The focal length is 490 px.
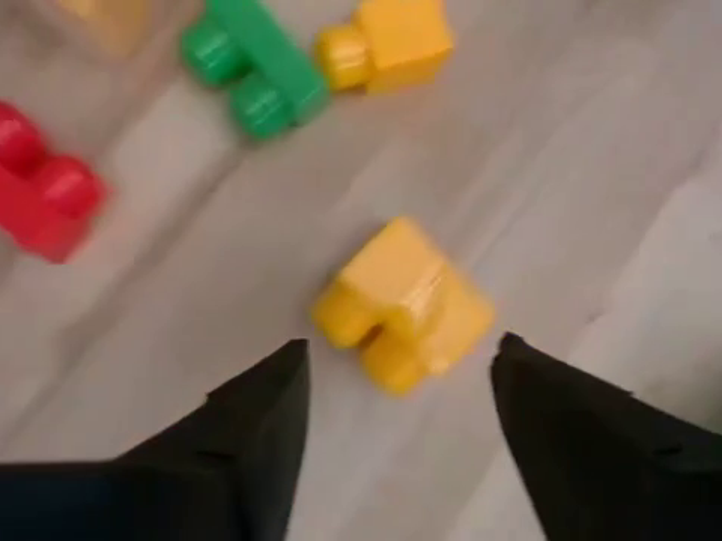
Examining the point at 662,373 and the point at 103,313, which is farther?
the point at 662,373

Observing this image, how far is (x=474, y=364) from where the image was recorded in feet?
0.79

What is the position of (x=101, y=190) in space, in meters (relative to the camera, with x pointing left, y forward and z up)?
(0.110, 0.205, 0.034)

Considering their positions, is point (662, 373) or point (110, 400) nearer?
point (110, 400)

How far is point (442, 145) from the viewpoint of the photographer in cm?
24.3

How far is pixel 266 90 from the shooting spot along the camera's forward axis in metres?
0.20

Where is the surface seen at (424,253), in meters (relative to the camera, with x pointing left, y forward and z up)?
(-0.027, 0.209, 0.007)

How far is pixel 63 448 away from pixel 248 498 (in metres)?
0.20

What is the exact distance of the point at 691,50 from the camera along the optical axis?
270 mm

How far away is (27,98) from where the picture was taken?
0.21m

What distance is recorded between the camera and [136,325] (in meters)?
0.22

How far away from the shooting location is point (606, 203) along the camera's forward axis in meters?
0.26

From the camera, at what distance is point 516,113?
25.1 cm

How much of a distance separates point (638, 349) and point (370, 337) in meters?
0.14

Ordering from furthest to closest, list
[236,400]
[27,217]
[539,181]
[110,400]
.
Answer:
1. [539,181]
2. [110,400]
3. [27,217]
4. [236,400]

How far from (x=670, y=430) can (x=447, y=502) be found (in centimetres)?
19.4

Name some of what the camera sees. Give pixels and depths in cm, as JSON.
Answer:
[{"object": "yellow block", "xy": [405, 305], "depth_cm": 20.6}]

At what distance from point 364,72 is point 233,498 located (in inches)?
7.84
